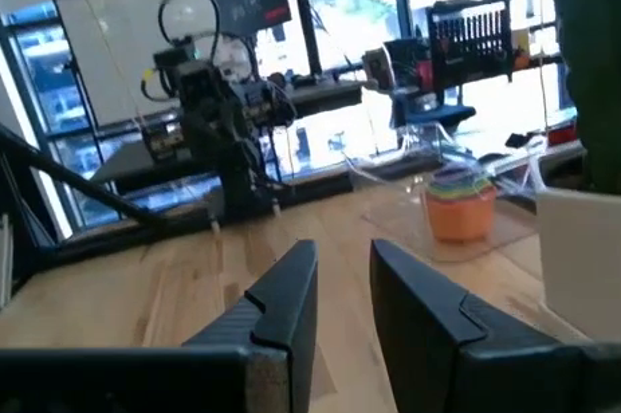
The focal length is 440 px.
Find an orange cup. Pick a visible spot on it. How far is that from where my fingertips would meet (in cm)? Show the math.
Where the fingertips would meet: pixel (349, 256), depth ~ 10.9 cm
Orange cup: pixel (460, 216), depth ~ 51.3 cm
Ahead = object depth - fingertip depth = 51.3 - 10.9 = 40.4 cm
Right of the fingertips ~ 17.1 cm
Down from the fingertips ~ 2.1 cm
Straight-line distance = sqrt(ahead**2 + right**2 + down**2) = sqrt(40.4**2 + 17.1**2 + 2.1**2) = 43.9 cm
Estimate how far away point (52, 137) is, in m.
3.428
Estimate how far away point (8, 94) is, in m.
3.085
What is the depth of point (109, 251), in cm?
73.7
